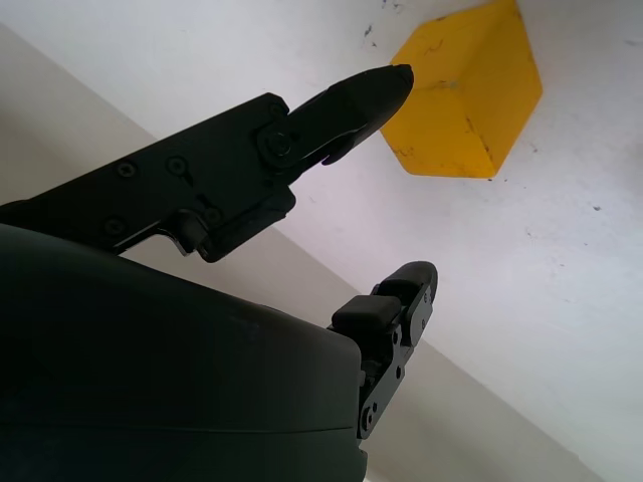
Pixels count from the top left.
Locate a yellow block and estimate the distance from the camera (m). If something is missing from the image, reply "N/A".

468,91, 0.14 meters

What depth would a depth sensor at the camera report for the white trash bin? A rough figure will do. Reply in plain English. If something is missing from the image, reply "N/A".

N/A

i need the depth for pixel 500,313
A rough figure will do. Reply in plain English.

Somewhere near 0.41 meters.

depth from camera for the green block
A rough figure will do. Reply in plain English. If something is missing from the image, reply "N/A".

N/A

